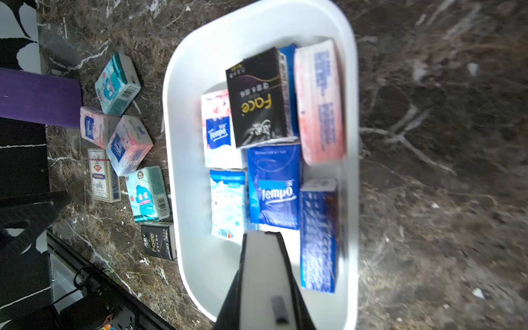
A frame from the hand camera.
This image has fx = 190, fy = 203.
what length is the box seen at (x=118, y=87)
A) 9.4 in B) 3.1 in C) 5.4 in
B
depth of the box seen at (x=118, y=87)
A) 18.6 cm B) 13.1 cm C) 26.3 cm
C
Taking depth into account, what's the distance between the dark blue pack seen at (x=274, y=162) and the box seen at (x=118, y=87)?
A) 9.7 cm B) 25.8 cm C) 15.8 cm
B
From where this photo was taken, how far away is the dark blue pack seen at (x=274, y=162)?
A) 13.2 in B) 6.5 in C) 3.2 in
B
